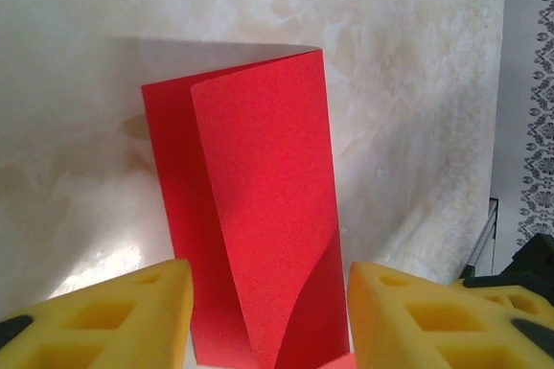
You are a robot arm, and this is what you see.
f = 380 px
**Question:** Check the distance from my fingertips to the red paper at (240, 133). Measure in inches. Number only.
**Answer:** 1.6

